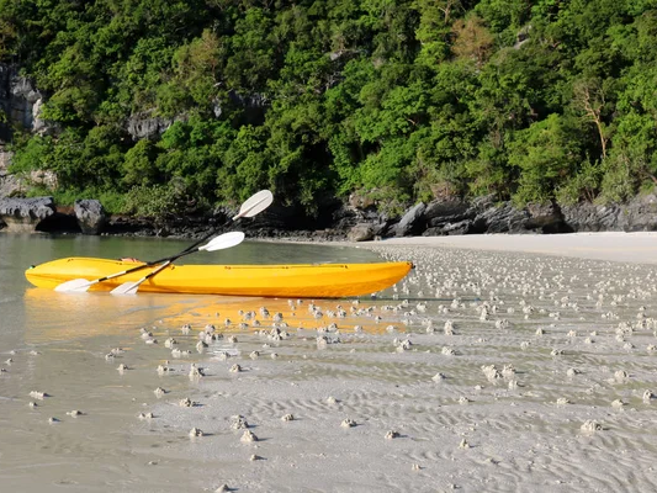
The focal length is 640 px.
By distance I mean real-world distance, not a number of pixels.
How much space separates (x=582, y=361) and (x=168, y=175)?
4375 centimetres

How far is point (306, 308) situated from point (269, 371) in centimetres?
425

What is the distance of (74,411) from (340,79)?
47.1m

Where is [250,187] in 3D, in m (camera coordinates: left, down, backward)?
(5.17, -3.90, -42.82)

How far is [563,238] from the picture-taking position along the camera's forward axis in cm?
2897

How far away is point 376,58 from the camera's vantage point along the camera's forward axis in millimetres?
51137

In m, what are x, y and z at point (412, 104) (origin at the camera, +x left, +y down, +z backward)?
(-5.38, -9.13, -41.37)

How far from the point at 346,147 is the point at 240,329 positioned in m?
38.0

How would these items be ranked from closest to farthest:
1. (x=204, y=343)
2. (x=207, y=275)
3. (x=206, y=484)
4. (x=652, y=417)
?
(x=206, y=484) < (x=652, y=417) < (x=204, y=343) < (x=207, y=275)

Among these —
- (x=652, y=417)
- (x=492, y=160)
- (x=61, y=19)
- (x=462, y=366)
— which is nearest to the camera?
(x=652, y=417)

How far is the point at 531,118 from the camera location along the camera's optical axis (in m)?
41.0

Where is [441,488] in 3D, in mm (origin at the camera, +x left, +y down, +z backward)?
(-559, 1195, -3182)

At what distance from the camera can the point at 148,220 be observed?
4412 centimetres

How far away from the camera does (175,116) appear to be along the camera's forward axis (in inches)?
1885

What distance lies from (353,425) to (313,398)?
2.27 feet

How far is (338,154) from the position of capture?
4473 cm

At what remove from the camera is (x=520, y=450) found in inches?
146

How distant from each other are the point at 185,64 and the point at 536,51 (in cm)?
2659

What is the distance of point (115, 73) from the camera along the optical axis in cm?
5344

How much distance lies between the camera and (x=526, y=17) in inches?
1992

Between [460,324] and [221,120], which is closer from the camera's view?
[460,324]

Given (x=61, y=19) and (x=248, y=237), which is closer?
(x=248, y=237)

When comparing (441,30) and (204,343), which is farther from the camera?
(441,30)
